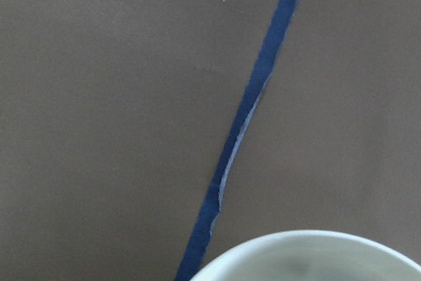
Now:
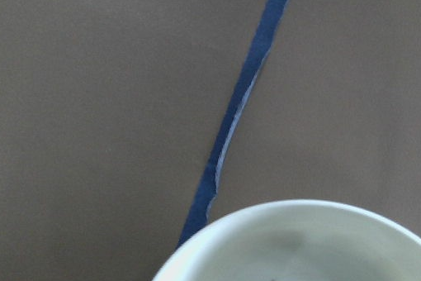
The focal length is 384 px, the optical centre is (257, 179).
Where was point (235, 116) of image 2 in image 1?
[238, 137]
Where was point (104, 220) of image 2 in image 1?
[111, 236]
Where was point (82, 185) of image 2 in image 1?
[90, 202]
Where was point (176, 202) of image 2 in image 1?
[180, 219]
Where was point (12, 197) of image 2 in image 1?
[21, 213]
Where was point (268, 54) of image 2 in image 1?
[270, 78]
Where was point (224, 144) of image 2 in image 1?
[227, 164]
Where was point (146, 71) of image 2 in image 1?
[152, 92]
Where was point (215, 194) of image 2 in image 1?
[218, 212]
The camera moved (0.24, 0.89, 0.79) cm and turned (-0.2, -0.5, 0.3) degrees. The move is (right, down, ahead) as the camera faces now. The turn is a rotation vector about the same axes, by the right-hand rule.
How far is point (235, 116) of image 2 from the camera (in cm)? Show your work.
Match in image 1: (238, 137)
Lens distortion: small
With the camera's turn undone = (238, 137) rotated by (0.2, 0.5, -0.3) degrees = (241, 136)
Shift in y = 136 - 116 = 20 px
Pixels from centre = 136 - 179 = -43 px
Depth = (focal length * move down - pixels from centre * move ahead) / shift = (384 * 0.89 - (-43) * 0.79) / 20 = (341.76 - (-33.97)) / 20 = 375.73 / 20 = 18.8 cm
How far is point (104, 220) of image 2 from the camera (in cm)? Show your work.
Match in image 1: (111, 236)
Lens distortion: small
With the camera's turn undone = (111, 236) rotated by (0.2, 0.5, -0.3) degrees = (115, 235)
Shift in y = 235 - 220 = 15 px
Pixels from centre = 235 - 179 = 56 px
Depth = (focal length * move down - pixels from centre * move ahead) / shift = (384 * 0.89 - 56 * 0.79) / 15 = (341.76 - 44.24) / 15 = 297.52 / 15 = 19.8 cm
